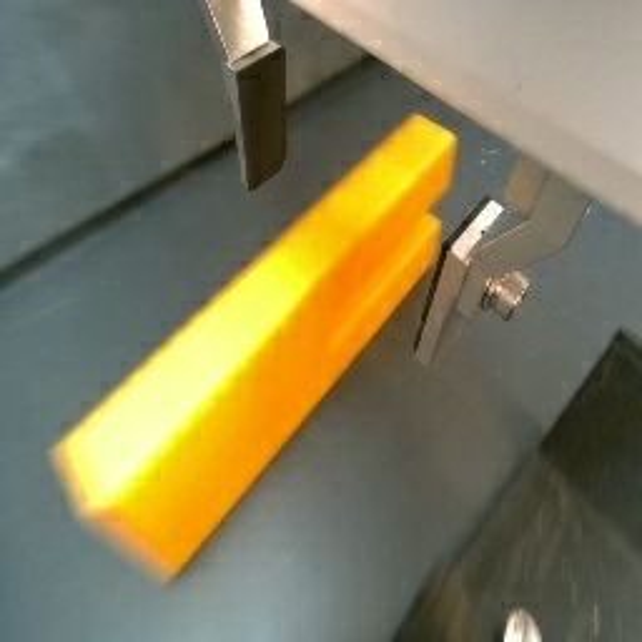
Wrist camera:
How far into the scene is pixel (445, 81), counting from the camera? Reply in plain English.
The range from the camera to pixel (445, 81) is 2.6 inches.
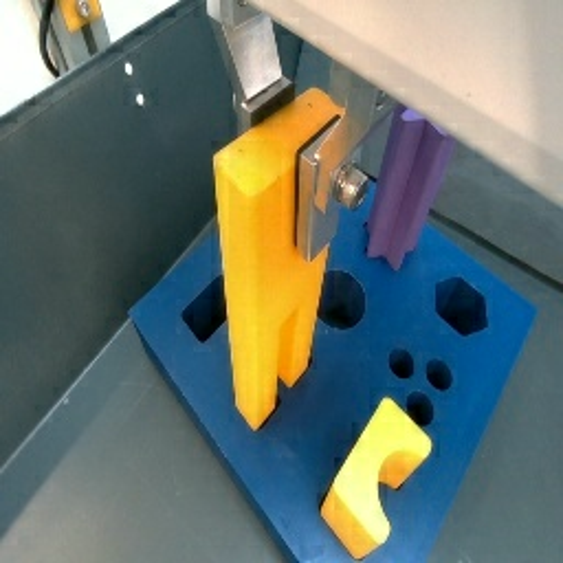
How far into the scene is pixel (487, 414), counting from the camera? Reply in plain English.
The range from the camera to pixel (487, 414) is 9.0 inches.
